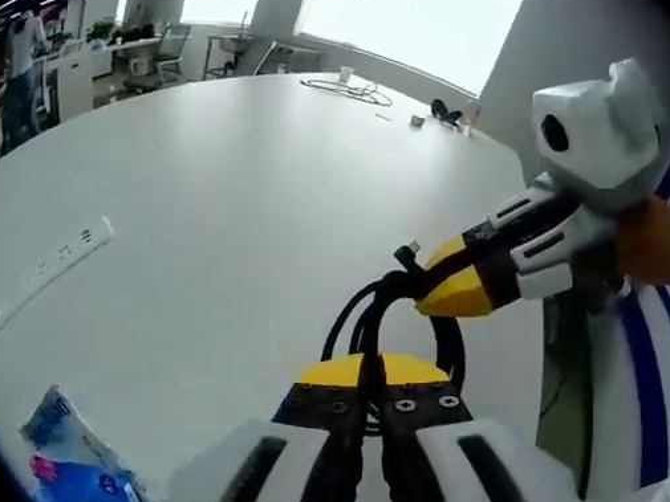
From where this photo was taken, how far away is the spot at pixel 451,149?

Roughly 0.865 m.

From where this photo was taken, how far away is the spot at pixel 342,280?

Roughly 0.337 m.

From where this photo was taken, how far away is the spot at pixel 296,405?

Roughly 0.072 m.

